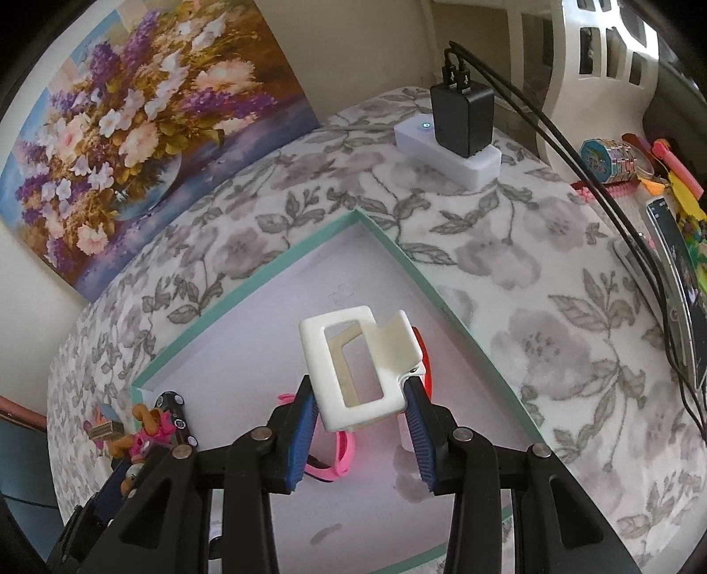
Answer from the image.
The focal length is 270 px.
width of the cream plastic holder in scene - 4.6 centimeters
sensor-to-cream plastic holder distance - 11.0 centimeters
